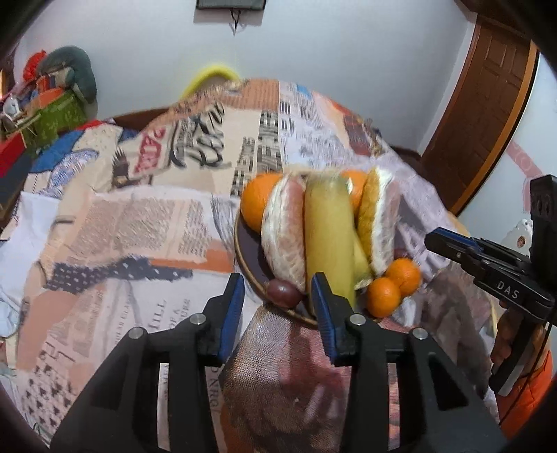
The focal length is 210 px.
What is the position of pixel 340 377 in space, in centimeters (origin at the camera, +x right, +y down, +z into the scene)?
(4.7, 11.7, 12.9)

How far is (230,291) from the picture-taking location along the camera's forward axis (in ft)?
0.328

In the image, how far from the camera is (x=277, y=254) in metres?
0.158

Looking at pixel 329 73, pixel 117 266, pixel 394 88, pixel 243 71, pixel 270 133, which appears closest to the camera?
pixel 117 266

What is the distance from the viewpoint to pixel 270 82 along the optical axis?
0.533m

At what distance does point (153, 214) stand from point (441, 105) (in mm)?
2515

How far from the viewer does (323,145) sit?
39.9cm

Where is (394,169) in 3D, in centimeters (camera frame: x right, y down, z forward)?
(24.2, -11.7, 39.1)

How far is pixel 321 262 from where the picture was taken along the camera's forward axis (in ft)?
0.481

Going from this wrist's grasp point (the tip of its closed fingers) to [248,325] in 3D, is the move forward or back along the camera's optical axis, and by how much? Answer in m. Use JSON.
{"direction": "forward", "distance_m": 0.020}

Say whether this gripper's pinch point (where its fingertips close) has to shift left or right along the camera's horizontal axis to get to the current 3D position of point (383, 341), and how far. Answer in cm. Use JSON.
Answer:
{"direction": "right", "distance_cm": 3.7}

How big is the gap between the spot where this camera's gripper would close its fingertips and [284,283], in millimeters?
30

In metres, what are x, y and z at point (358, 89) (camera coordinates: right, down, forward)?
(0.615, -1.060, 1.349)

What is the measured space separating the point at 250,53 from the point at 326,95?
644mm

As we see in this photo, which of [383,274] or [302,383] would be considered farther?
[383,274]

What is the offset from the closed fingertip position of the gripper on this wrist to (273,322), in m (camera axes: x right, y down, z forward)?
(-0.004, 0.041, 0.026)

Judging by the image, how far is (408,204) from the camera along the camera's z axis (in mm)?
305

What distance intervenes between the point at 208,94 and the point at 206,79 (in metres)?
0.833

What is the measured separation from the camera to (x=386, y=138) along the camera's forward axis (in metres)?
1.793

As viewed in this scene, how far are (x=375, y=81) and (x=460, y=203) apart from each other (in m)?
1.119

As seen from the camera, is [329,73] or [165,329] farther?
[329,73]

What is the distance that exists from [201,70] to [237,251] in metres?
1.380

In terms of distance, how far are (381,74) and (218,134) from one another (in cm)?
162.4

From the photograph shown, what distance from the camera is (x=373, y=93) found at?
4.556 feet

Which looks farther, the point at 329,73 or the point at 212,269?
the point at 329,73

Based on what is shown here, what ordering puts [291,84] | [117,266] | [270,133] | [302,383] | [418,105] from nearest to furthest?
[302,383]
[117,266]
[270,133]
[291,84]
[418,105]

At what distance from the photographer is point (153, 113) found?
63.9cm
